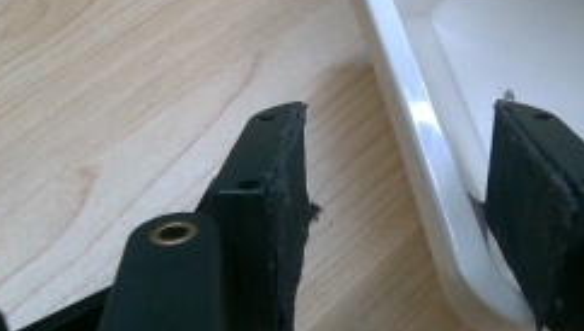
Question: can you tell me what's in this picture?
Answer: a black robot gripper with worn pads is over a light wood-grain surface, next to part of a white tray.

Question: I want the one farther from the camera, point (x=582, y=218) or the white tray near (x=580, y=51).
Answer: The white tray near (x=580, y=51)

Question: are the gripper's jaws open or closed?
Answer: the jaws are open, with a gap between them.

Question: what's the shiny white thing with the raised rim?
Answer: it looks like a white plastic tray.

